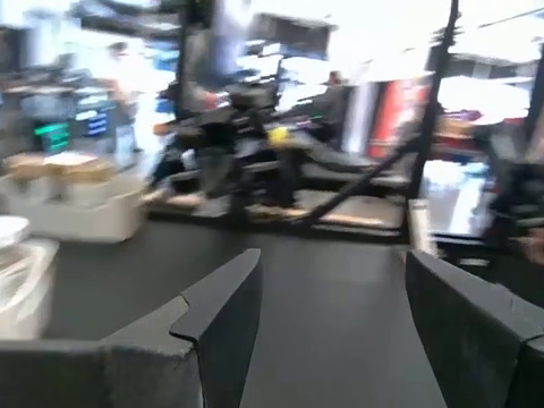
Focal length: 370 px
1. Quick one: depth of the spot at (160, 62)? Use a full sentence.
From the viewpoint of this photo, the spot at (160, 62) is 368.9cm away.
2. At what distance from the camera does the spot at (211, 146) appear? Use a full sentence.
The depth of the spot at (211, 146) is 57.8cm.
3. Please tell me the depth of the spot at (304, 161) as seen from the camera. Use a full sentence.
From the viewpoint of this photo, the spot at (304, 161) is 113.9cm away.
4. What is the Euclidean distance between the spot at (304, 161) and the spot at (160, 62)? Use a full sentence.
The segment joining the spot at (304, 161) and the spot at (160, 62) has a length of 307.8cm.
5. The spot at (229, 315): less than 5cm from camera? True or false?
False.
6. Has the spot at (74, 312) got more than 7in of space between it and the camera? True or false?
True.
